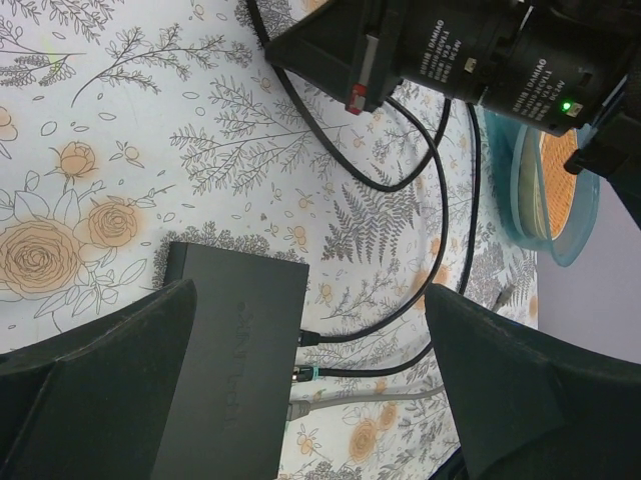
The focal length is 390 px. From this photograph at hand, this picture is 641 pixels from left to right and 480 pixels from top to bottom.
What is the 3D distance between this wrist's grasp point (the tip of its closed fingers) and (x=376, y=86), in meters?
0.145

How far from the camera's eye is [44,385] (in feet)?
0.219

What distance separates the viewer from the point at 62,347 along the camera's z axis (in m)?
0.083

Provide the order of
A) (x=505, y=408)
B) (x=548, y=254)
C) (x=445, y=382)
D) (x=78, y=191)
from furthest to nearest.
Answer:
(x=548, y=254) → (x=78, y=191) → (x=445, y=382) → (x=505, y=408)

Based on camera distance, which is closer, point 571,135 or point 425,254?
point 425,254

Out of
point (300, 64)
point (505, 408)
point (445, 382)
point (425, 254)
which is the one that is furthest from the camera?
point (425, 254)

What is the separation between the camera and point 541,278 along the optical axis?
0.738 m

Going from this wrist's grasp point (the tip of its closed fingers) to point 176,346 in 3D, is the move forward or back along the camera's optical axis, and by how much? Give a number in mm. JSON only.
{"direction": "back", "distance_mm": 18}

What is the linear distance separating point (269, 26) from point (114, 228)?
189 mm

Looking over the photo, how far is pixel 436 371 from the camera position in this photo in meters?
0.475

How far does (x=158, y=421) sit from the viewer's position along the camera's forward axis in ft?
0.383

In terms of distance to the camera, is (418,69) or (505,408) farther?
(418,69)

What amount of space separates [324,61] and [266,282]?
0.510ft

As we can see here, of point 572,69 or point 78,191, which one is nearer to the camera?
point 572,69

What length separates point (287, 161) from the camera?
12.29 inches

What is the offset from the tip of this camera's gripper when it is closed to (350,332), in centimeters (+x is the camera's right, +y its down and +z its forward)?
(3.6, 6.5, 21.9)

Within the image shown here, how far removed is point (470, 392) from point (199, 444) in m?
0.195

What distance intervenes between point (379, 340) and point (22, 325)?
0.983 feet

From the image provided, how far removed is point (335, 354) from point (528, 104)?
24.7cm

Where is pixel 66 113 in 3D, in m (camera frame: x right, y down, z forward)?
(-0.133, -0.070, 0.210)

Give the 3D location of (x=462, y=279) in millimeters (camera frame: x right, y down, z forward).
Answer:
(195, 47, 510)

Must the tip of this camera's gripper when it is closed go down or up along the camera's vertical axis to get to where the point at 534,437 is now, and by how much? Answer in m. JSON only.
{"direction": "down", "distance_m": 0.020}

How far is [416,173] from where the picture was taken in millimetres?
428

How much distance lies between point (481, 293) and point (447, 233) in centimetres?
14.0

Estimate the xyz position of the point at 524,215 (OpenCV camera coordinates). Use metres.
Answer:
(0.297, -0.040, 0.547)

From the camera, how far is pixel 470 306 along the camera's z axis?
0.374ft

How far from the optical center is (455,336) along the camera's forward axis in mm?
119
